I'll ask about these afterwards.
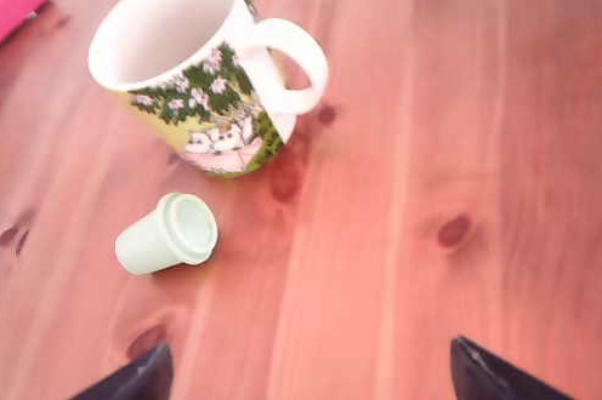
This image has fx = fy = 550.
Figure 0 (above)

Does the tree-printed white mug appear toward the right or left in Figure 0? Left.
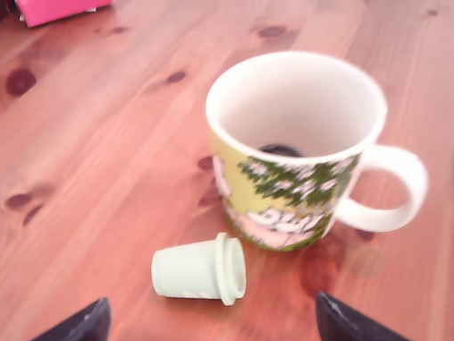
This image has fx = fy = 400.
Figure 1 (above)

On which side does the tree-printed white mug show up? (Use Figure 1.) Right.
